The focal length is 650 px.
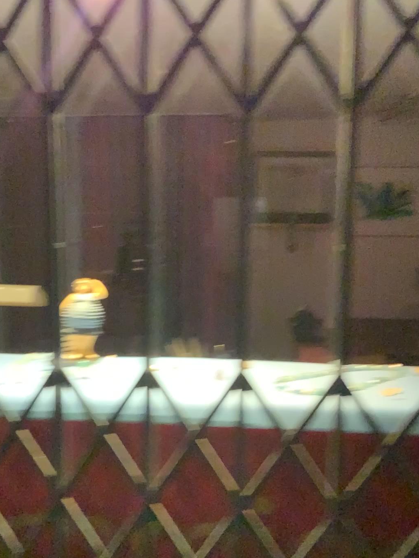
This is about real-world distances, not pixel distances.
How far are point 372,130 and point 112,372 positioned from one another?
377 centimetres

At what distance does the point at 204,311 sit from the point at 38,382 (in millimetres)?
3305

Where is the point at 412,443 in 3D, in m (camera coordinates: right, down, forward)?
(0.34, 0.27, 1.10)

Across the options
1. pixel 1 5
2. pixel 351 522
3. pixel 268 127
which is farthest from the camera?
pixel 268 127

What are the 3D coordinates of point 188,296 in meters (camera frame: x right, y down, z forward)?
(-0.14, 0.12, 4.39)

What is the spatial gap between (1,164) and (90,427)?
11.2 ft

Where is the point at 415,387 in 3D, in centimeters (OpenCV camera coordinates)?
(37, 20, 120)

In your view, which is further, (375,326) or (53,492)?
(375,326)

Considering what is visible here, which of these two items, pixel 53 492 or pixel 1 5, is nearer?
pixel 53 492

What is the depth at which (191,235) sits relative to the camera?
4.33 m

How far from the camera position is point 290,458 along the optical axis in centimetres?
109

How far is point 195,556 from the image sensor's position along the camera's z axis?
1.12 metres

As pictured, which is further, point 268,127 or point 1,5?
point 268,127

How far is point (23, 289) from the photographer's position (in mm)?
4367

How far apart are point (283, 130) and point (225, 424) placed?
378 cm

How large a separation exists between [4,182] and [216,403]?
3.49 m

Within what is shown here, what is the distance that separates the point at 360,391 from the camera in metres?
1.16

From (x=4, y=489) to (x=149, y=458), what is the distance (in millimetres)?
252

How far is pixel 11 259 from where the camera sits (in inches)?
171

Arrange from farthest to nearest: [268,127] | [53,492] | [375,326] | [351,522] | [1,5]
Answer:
1. [268,127]
2. [375,326]
3. [1,5]
4. [53,492]
5. [351,522]

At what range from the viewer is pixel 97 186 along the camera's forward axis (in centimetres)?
431

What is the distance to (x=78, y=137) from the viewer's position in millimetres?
4290

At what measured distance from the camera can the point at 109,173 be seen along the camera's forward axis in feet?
14.1
